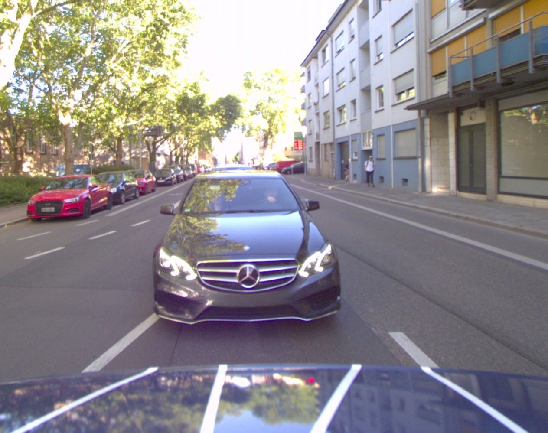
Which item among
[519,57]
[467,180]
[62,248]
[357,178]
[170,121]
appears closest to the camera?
[62,248]

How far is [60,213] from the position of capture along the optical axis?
11.1m

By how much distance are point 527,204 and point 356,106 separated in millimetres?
17144

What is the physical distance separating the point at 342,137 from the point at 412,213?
59.5 ft

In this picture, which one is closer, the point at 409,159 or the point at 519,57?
the point at 519,57

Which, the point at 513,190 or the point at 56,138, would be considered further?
the point at 56,138

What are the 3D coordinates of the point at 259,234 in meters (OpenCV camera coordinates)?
(-0.19, 0.18, 4.28)

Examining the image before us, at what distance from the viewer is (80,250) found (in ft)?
26.0

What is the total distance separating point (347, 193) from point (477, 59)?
35.1 feet

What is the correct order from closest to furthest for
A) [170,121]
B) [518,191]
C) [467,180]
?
[518,191]
[467,180]
[170,121]

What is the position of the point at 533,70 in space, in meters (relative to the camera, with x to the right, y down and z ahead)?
(6.01, -3.49, 9.81)

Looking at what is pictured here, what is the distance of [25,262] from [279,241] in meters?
5.49

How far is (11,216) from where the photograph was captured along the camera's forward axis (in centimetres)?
1282

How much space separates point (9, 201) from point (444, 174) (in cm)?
1798

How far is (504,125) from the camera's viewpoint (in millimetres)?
13632

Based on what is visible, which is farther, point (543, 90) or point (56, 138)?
point (56, 138)

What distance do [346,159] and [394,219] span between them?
19.7 m

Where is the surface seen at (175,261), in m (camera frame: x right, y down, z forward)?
(-0.96, 0.41, 3.72)

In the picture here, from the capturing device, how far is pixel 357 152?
28.8 m

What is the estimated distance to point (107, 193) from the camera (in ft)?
46.6

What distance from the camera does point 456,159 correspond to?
15906mm

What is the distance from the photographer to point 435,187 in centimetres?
1791

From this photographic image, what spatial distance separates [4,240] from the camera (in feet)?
30.6
